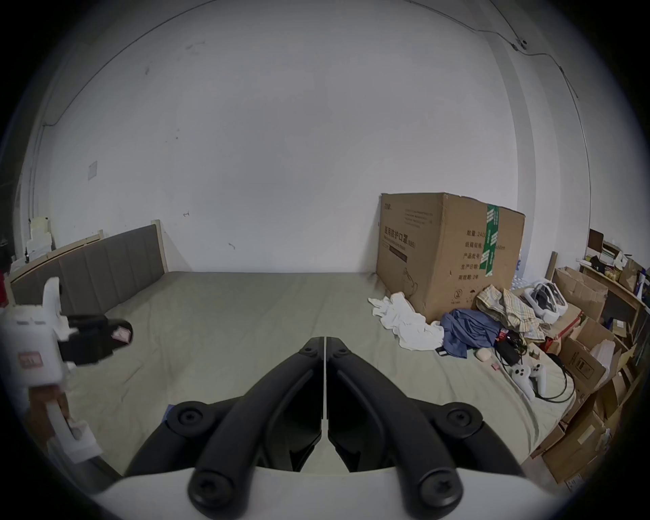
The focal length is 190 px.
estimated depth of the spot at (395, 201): 0.907 m
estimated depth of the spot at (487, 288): 0.613 m
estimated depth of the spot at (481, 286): 0.619 m
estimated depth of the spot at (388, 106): 0.916 m
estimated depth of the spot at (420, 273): 0.675 m
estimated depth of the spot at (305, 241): 1.165 m
